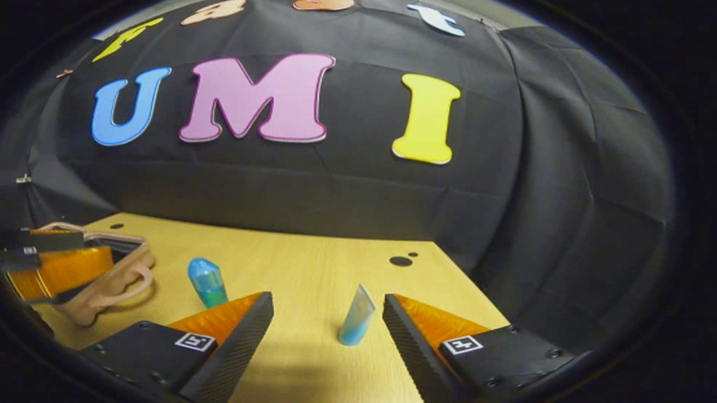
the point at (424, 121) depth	49 cm
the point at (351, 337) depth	22 cm
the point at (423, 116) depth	49 cm
